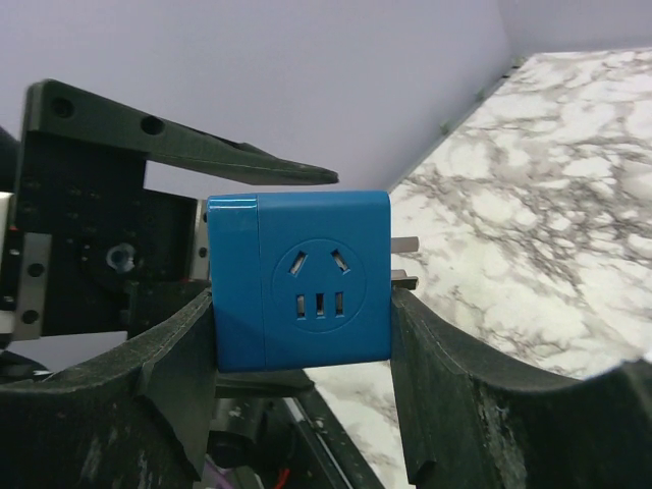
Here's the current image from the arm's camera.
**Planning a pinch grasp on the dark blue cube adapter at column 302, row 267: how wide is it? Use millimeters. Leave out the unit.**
56

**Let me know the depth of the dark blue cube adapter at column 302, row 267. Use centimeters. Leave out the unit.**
12.6

